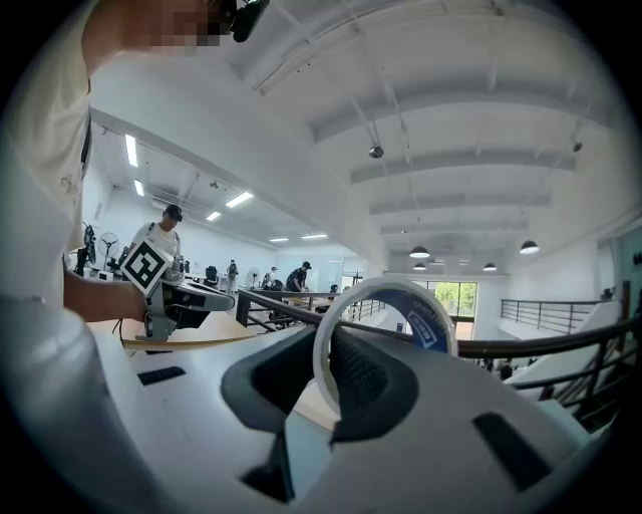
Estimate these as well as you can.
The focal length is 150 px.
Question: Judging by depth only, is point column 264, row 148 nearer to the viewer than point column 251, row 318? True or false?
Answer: false

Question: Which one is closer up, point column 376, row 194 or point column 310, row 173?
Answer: point column 310, row 173

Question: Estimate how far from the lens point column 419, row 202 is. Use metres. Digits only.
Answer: 3.7

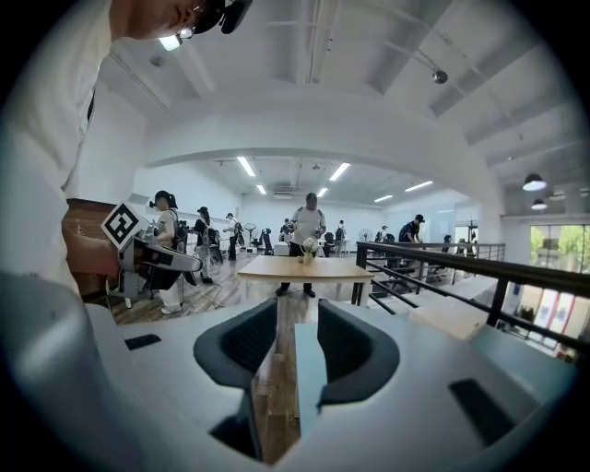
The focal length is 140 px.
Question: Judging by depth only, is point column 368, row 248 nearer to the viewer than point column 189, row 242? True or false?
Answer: true

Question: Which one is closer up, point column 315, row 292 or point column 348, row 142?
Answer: point column 348, row 142

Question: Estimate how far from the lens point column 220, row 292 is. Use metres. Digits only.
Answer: 2.1

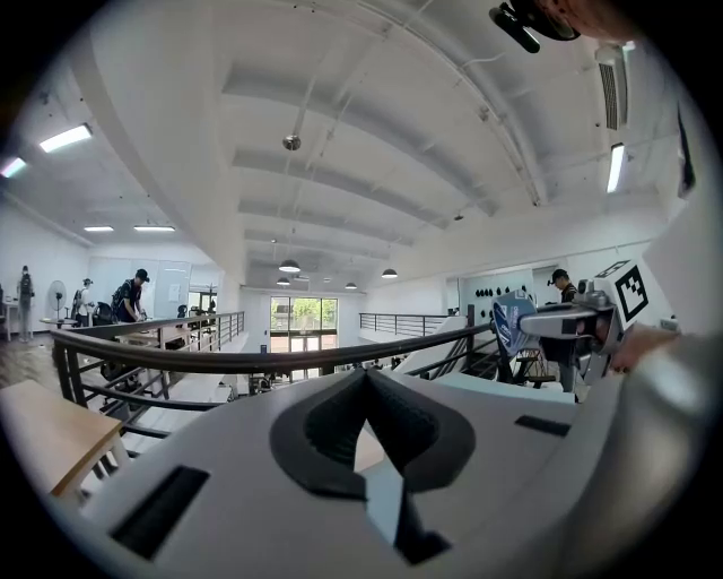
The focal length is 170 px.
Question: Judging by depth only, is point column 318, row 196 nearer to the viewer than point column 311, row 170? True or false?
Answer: false

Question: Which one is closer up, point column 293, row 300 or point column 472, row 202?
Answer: point column 472, row 202

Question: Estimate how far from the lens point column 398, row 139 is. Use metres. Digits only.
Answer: 2.0

